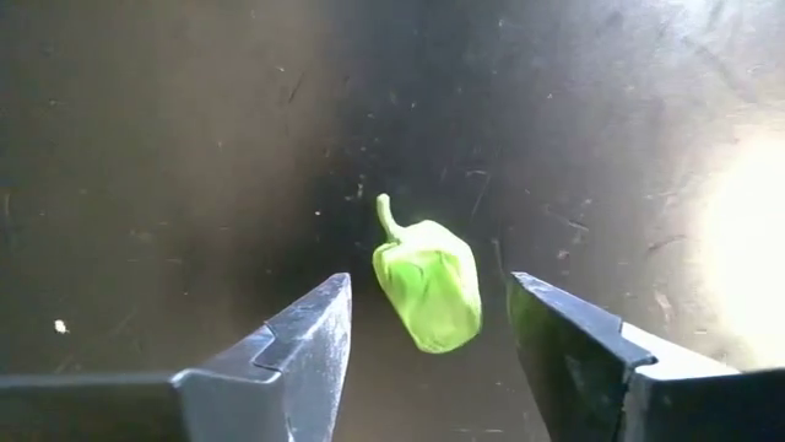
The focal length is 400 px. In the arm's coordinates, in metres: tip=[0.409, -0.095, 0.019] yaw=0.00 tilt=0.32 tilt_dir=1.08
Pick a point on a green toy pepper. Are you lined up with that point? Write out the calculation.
Green toy pepper: at (423, 259)
Where the gripper would land: (436, 288)
Offset right in the image ≈ -0.003 m
Offset up in the image ≈ 0.008 m
Image right, in the arm's axes = (cos(yaw), sin(yaw)) = (cos(0.00), sin(0.00)) = (1.000, 0.000)
Image up, in the arm's axes = (-sin(yaw), cos(yaw)) = (0.000, 1.000)
Move = offset right × image right + offset up × image up = -0.003 × (1.000, 0.000) + 0.008 × (0.000, 1.000) = (-0.003, 0.008) m
Goal = tip + move = (0.409, -0.095) + (-0.003, 0.008) = (0.406, -0.087) m
Length of the move = √((-0.003)² + 0.008²) = 0.009 m
Lined up (within 0.02 m)? 0.009 < 0.02, so yes
